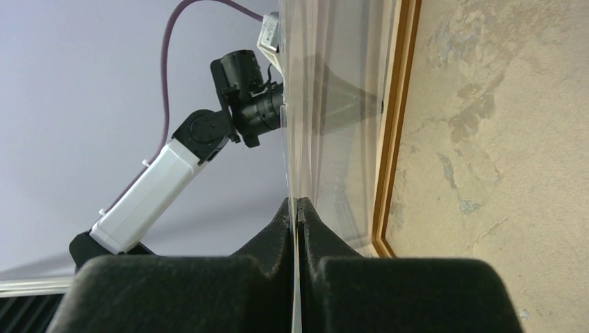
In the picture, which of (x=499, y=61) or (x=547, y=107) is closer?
(x=547, y=107)

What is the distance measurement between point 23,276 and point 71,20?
67.9 cm

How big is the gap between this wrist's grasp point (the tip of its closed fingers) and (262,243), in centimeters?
6.3

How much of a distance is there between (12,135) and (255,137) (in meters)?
0.491

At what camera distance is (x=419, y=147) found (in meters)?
0.331

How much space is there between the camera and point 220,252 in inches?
31.31

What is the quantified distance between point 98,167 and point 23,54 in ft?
0.741

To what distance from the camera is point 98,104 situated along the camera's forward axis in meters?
0.543

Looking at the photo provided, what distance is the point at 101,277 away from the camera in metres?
0.033

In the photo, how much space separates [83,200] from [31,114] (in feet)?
0.658

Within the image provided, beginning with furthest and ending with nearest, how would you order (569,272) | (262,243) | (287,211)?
(569,272) → (287,211) → (262,243)

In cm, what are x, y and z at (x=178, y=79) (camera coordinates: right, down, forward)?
(-21.6, -16.5, 53.5)

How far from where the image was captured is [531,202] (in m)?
0.191

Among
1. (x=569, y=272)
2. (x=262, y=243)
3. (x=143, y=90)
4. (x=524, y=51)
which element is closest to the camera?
(x=262, y=243)

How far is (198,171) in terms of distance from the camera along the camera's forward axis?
424 mm

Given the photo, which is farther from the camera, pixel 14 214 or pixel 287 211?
pixel 14 214

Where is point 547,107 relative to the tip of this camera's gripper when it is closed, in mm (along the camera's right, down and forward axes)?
(150, -54, 29)

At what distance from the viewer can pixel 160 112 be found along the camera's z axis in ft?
1.852

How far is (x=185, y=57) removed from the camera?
0.516 meters

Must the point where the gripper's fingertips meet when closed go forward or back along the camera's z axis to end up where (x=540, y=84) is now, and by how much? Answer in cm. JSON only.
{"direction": "forward", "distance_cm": 3.3}

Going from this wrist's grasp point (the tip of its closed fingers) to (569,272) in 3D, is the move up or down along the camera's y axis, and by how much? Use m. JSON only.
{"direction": "down", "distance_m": 0.042}

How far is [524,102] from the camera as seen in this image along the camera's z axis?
0.639ft

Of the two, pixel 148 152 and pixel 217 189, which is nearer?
pixel 148 152

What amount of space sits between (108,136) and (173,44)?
229 mm

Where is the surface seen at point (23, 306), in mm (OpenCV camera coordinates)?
(-1400, 683, 1514)

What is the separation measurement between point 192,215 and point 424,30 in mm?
613

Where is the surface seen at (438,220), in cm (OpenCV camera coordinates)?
(13.7, 4.8, 29.8)
